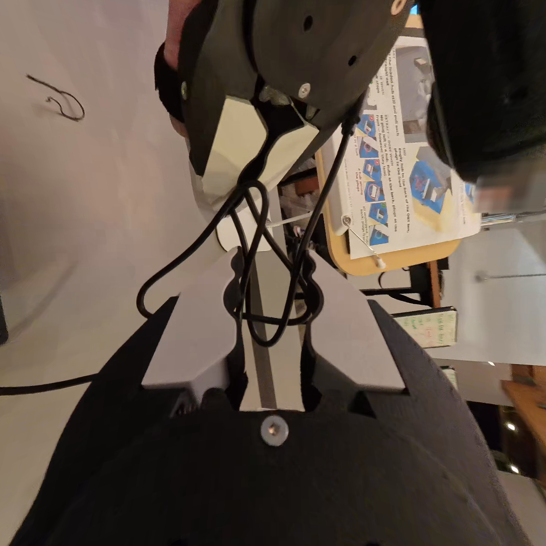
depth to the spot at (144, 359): 6.8 cm
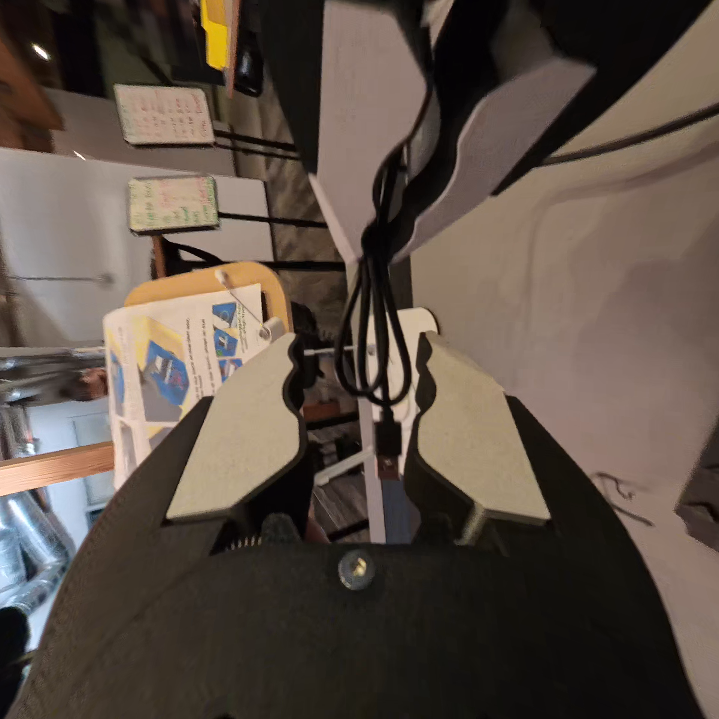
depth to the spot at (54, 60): 494.1 cm
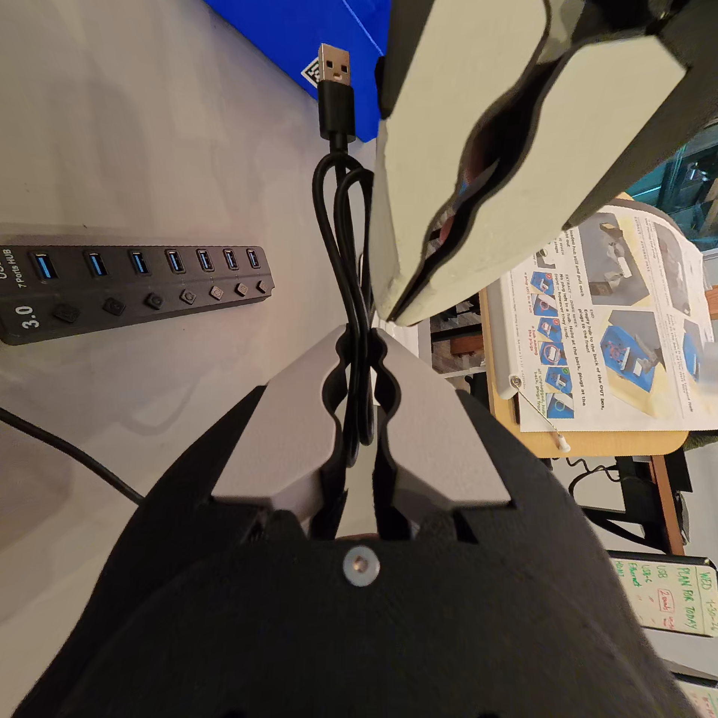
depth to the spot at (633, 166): 8.2 cm
